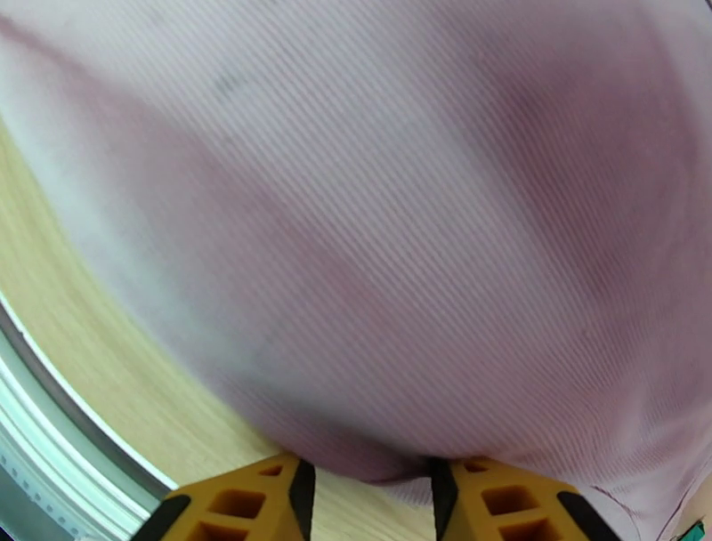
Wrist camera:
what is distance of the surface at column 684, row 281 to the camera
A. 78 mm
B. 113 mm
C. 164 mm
A.
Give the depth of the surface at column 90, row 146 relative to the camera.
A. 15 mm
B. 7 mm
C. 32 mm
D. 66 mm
D.
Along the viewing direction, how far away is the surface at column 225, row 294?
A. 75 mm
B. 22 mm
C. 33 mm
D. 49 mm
A.
